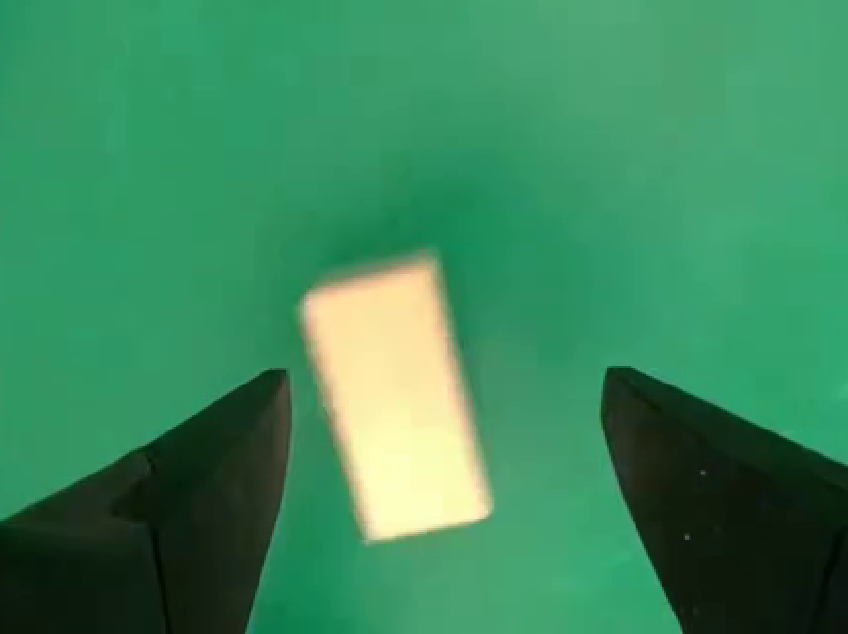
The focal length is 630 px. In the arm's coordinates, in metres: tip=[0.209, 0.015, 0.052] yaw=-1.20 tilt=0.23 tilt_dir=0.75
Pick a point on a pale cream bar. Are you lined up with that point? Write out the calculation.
Pale cream bar: at (396, 400)
Going straight down, the gripper lands at: (443, 347)
Gap right in the image ≈ -0.011 m
Gap up in the image ≈ -0.012 m
Image right, in the arm's axes = (cos(yaw), sin(yaw)) = (cos(-1.20), sin(-1.20)) = (0.362, -0.932)
Image up, in the arm's axes = (-sin(yaw), cos(yaw)) = (0.932, 0.362)
Move = gap right × image right + gap up × image up = -0.011 × (0.362, -0.932) + (-0.012) × (0.932, 0.362) = (-0.015, 0.006) m
Target = tip + move = (0.209, 0.015) + (-0.015, 0.006) = (0.194, 0.021) m
Distance to move = √((-0.015)² + 0.006²) = 0.016 m
Lined up (within 0.02 m)? 0.016 < 0.02, so yes
